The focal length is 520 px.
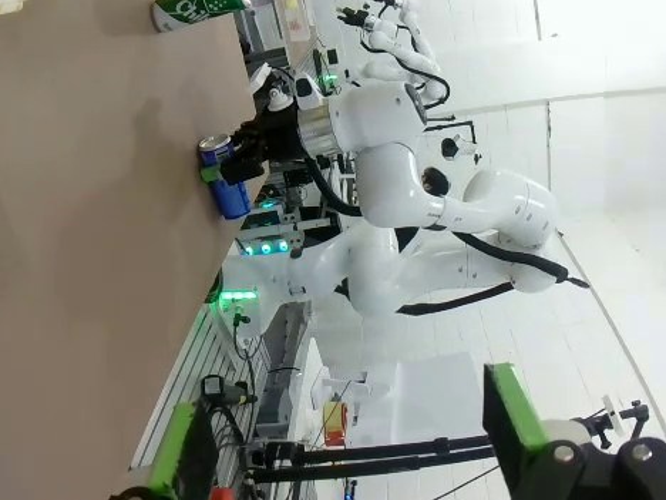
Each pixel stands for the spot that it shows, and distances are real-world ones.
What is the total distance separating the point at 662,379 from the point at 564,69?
252.5 cm

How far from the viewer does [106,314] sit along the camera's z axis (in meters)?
0.473

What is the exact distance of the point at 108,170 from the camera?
50.6 centimetres

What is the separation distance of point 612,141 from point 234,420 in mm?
4237

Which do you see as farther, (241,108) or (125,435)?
(241,108)

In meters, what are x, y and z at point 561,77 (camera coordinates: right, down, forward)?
(1.884, -1.401, 3.802)

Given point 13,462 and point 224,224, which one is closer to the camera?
point 13,462

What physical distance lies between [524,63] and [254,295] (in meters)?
3.602

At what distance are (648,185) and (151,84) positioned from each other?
4.781m

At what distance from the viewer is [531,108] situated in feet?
12.978

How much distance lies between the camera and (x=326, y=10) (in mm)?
3721

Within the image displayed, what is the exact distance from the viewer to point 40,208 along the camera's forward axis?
0.391 meters

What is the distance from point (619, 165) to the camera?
4.115m

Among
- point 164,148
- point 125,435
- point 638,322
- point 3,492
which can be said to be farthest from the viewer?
point 638,322

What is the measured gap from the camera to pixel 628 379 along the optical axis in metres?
2.765

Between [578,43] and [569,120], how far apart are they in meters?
0.663

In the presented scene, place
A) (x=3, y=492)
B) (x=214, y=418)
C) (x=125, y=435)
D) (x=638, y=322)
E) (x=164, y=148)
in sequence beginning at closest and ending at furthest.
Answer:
1. (x=3, y=492)
2. (x=125, y=435)
3. (x=164, y=148)
4. (x=214, y=418)
5. (x=638, y=322)

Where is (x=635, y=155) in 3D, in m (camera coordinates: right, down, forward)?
(2.733, -0.830, 4.064)

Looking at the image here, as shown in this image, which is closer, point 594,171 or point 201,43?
point 201,43

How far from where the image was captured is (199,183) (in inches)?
29.81

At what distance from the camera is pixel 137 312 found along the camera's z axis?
1.738ft

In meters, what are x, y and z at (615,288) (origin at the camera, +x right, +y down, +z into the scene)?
(2.121, 0.297, 3.482)

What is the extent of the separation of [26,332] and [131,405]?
0.171 metres
